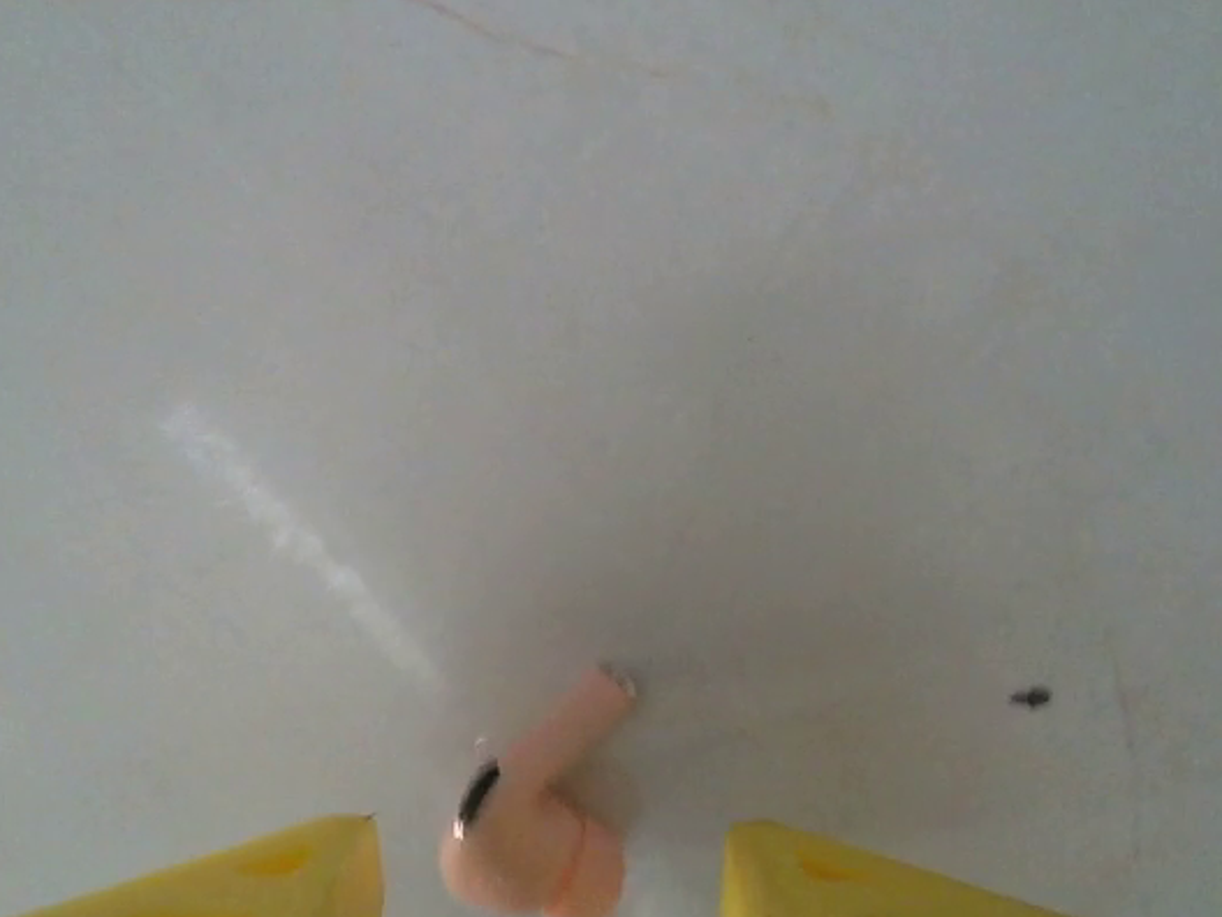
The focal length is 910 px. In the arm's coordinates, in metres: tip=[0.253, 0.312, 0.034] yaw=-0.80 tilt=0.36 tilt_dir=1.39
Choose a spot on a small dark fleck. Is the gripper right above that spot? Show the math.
Small dark fleck: pixel (1031, 700)
Where the gripper would land: (587, 775)
Error right in the picture ~ 0.050 m
Error up in the picture ~ 0.014 m
Picture right, in the arm's axes = (cos(yaw), sin(yaw)) = (cos(-0.80), sin(-0.80)) = (0.697, -0.717)
Picture up, in the arm's axes = (-sin(yaw), cos(yaw)) = (0.717, 0.697)
Move = error right * picture right + error up * picture up = 0.050 * (0.697, -0.717) + 0.014 * (0.717, 0.697) = (0.045, -0.026) m
New position = tip + move = (0.253, 0.312) + (0.045, -0.026) = (0.298, 0.286) m
Length of the move = sqrt(0.045**2 + (-0.026)**2) = 0.052 m
Lined up (within 0.02 m)? 0.052 >= 0.02, so no
